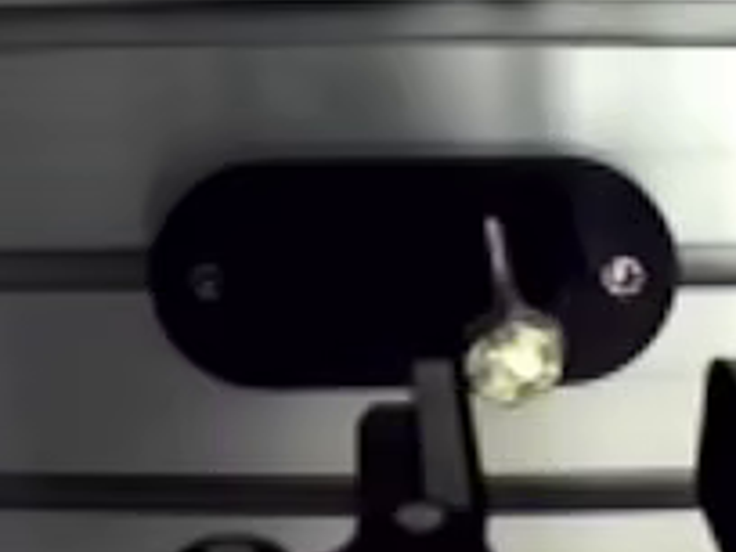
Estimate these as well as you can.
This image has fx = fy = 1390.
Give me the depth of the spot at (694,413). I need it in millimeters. 288 millimeters.
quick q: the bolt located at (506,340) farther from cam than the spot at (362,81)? Nope.
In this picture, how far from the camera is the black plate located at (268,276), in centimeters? 27.1 centimeters.
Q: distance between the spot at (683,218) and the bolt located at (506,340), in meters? 0.070 meters.
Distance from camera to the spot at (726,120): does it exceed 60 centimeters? Nope.
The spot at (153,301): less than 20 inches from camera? Yep.
